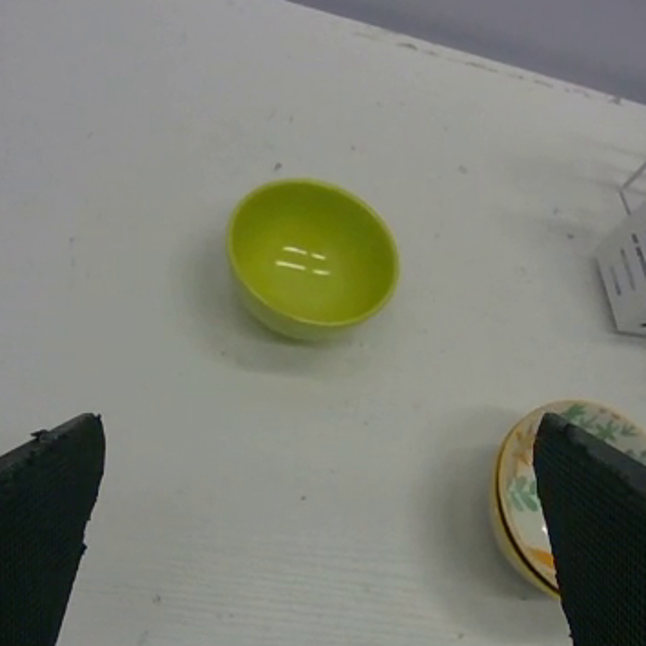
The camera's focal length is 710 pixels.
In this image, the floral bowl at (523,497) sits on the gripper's right.
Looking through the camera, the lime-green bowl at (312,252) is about 48.4 cm away.
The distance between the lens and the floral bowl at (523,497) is 44.4 cm.
